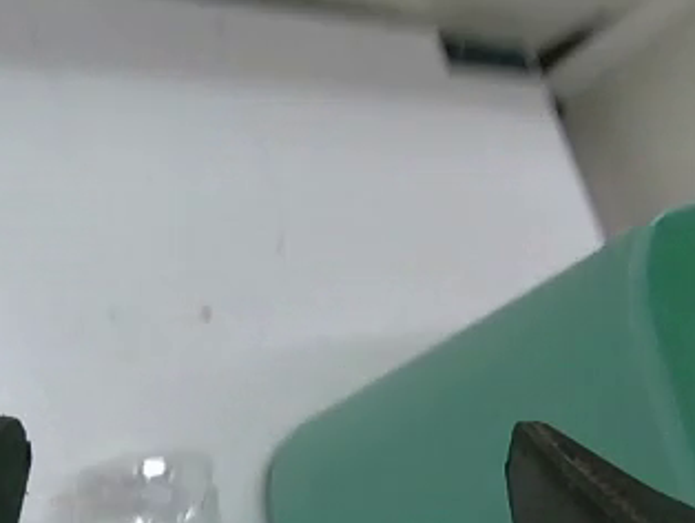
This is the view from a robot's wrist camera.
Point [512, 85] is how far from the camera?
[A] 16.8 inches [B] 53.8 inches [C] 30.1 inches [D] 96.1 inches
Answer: C
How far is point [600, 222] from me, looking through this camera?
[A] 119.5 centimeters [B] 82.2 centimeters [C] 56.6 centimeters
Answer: B
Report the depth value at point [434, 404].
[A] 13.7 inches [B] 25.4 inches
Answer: A
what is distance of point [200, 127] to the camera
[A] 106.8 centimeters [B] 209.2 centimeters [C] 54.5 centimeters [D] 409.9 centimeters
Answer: C
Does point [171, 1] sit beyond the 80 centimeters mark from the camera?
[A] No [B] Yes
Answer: A
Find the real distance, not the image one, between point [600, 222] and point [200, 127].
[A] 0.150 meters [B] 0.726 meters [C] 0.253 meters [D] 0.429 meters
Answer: D
